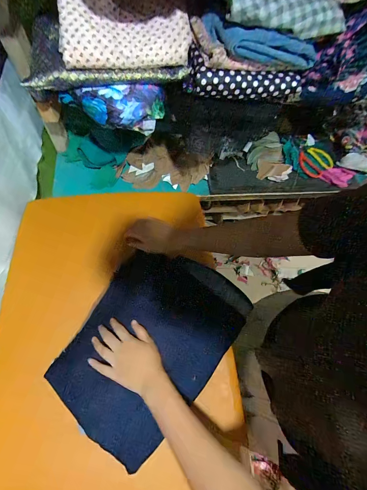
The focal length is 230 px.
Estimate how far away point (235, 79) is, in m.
0.46
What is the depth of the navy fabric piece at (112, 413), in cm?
45.4
